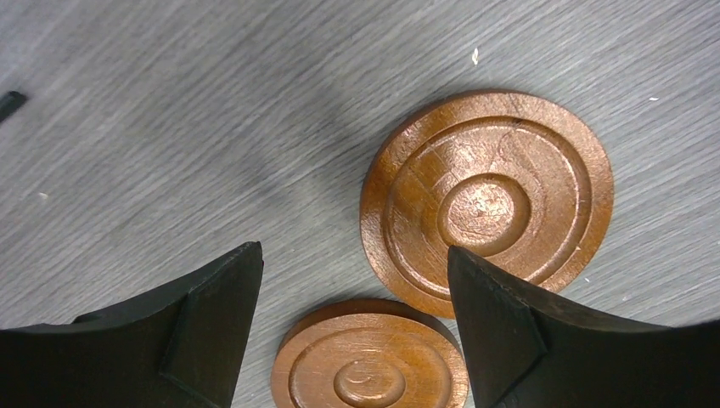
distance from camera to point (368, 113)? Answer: 0.152 meters.
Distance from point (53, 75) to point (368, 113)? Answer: 0.129 meters.
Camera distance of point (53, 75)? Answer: 0.147 meters.
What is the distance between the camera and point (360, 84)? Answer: 0.147 meters.
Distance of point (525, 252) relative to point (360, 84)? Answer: 0.106 meters.
